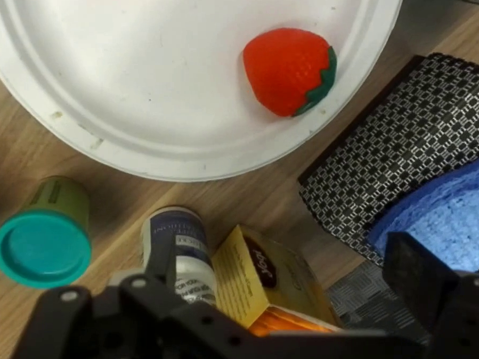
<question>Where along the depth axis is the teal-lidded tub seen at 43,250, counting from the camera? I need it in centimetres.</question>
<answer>21.6 centimetres.</answer>
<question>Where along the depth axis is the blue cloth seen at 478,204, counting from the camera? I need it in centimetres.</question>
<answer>20.1 centimetres.</answer>
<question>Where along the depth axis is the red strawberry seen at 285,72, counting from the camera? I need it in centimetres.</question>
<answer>20.6 centimetres.</answer>
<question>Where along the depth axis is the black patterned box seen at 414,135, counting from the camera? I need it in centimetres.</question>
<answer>20.7 centimetres.</answer>
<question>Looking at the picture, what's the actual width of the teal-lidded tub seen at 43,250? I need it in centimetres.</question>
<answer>6.3 centimetres.</answer>
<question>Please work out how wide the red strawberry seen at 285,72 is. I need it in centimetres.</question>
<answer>4.7 centimetres.</answer>
